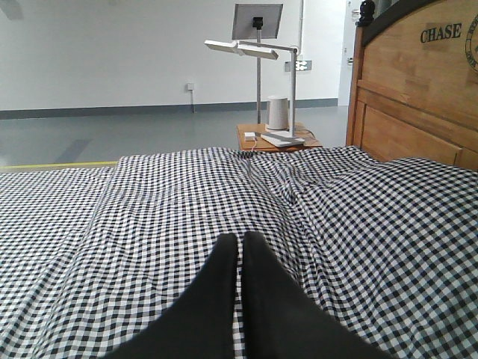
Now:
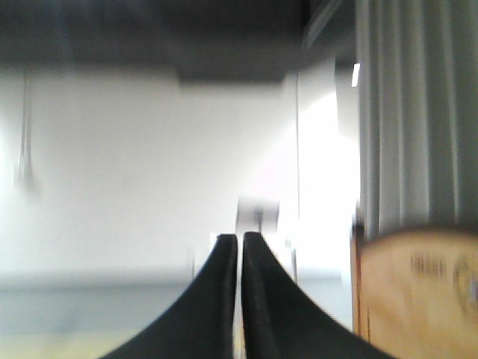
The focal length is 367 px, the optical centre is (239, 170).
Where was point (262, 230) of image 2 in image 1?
[260, 48]
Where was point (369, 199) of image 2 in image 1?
out of view
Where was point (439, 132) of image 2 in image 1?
out of view
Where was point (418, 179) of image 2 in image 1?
out of view
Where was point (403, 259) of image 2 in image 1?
[412, 34]
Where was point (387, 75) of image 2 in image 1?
out of view
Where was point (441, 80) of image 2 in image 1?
out of view
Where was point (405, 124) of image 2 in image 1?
out of view
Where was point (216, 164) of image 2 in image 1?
out of view
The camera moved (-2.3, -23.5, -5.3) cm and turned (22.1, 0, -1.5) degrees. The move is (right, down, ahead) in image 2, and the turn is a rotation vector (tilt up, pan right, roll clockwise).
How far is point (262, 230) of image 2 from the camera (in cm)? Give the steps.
Match in image 1: (260, 48)
Lens distortion: small
Without the rotation = (260, 48) rotated by (-22.1, 0, 1.5) degrees = (260, 194)
Parallax in y = 194 - 230 = -36 px
Pixels from centre = 194 - 170 = 24 px
Depth = (focal length × move down - pixels from centre × move ahead) / parallax = (367 × (-23.5) - 24 × (-5.3)) / (-36) = (-8624.5 - (-127.2)) / (-36) = -8497.3 / (-36) = 236.0 cm
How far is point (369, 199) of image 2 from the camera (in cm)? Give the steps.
Match in image 1: out of view, so can't triangulate
Depth ≈ 143.2 cm
